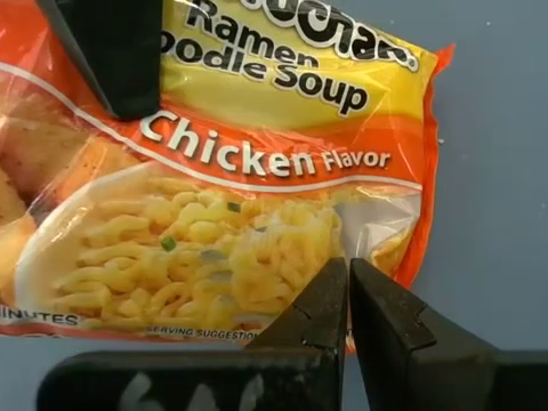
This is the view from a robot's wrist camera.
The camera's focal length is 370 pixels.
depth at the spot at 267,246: 9.3 cm.
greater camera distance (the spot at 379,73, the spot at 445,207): The spot at 445,207.
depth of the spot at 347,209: 10.0 cm.
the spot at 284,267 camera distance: 9.4 cm.
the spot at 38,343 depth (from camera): 13.6 cm.
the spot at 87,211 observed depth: 8.8 cm.
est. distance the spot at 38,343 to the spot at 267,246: 9.9 cm.
